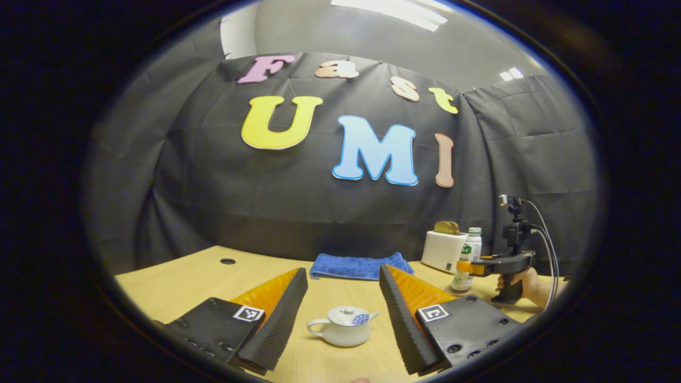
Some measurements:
The estimated depth of pixel (230, 149) from the camera is 23.3 inches.
The estimated depth of pixel (337, 308) from the camera is 8.9 inches.
The estimated depth of pixel (290, 230) from the camera is 24.6 inches.
The estimated depth of pixel (368, 68) from the camera is 29.8 inches.
The estimated depth of pixel (294, 222) from the camera is 24.5 inches.
